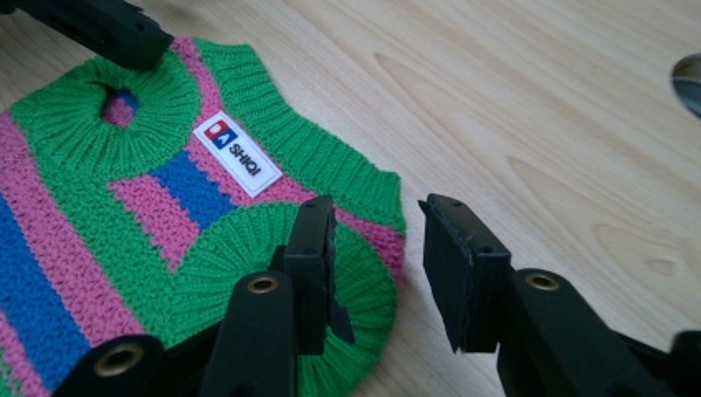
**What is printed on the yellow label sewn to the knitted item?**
The label is white rather than yellow, and it reads "SHIQI" beside a red and blue logo.

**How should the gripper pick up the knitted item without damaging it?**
Pinch a fold of the fabric gently and lift slowly, so the jaws don't snag or pull the yarn.

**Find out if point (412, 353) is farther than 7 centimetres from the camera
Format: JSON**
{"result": true}

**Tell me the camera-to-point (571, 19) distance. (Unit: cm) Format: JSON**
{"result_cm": 17.9}

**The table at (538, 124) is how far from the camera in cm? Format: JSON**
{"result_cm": 15.1}

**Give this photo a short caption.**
Striped knit garment on a wooden table

